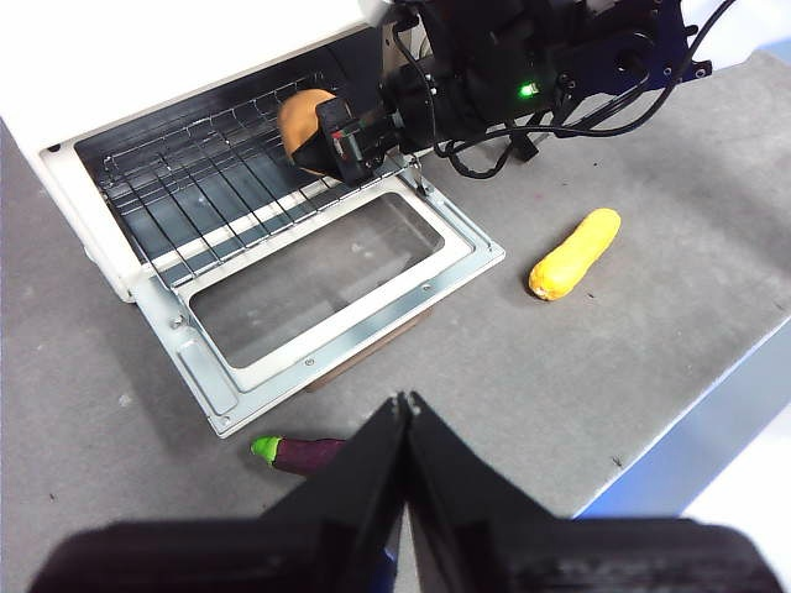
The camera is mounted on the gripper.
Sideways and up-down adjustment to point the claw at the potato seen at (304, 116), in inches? left 3.2, then up 1.9
